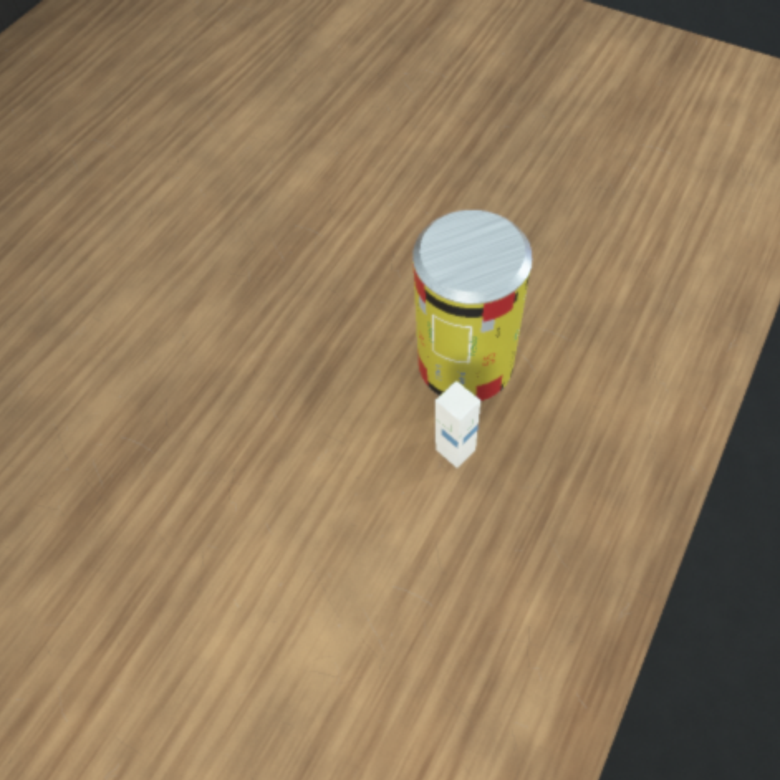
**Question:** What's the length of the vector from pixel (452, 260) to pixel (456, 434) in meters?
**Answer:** 0.102

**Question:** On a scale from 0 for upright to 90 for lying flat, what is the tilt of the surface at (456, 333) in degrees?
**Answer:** 0

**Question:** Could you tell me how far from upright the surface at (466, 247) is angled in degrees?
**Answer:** 90

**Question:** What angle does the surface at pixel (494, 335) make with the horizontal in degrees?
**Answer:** 90

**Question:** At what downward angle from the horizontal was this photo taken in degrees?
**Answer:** 61

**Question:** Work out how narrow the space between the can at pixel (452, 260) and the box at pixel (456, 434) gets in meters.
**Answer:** 0.020

